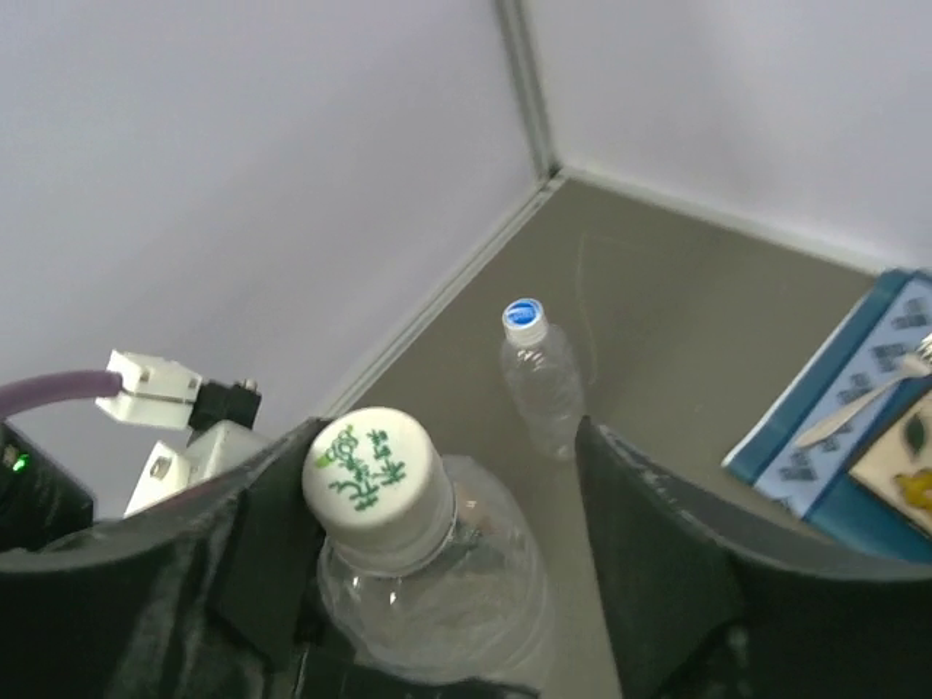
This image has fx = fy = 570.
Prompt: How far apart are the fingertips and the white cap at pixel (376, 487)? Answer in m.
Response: 0.036 m.

